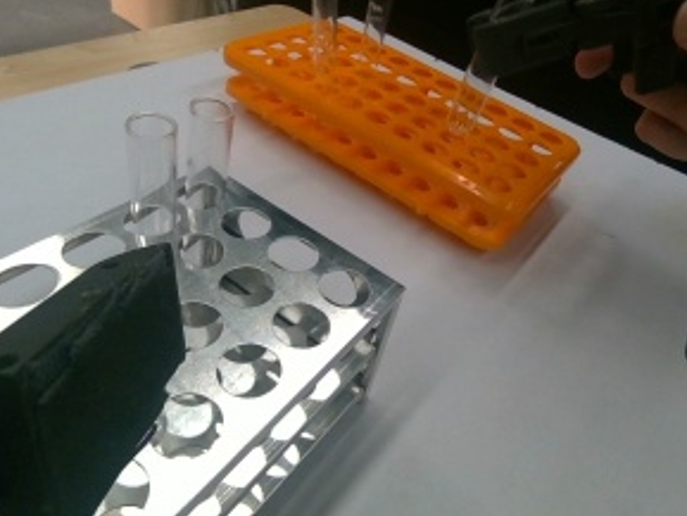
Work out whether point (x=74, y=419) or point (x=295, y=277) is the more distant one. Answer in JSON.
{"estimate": "point (x=295, y=277)"}
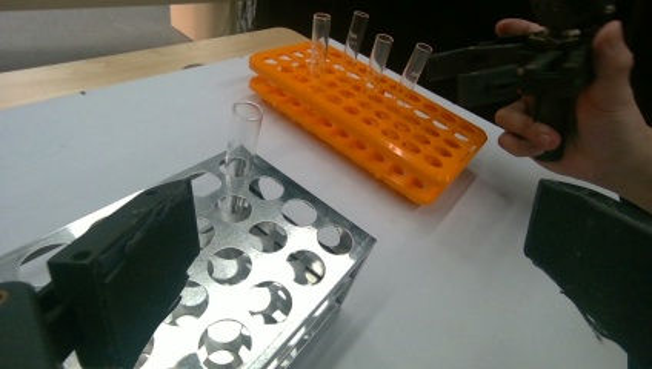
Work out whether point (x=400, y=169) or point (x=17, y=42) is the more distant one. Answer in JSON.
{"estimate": "point (x=17, y=42)"}
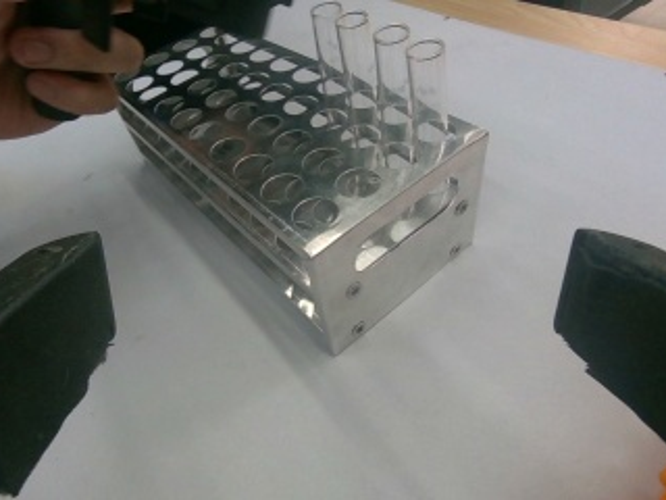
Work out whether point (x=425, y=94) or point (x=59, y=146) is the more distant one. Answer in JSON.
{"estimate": "point (x=59, y=146)"}
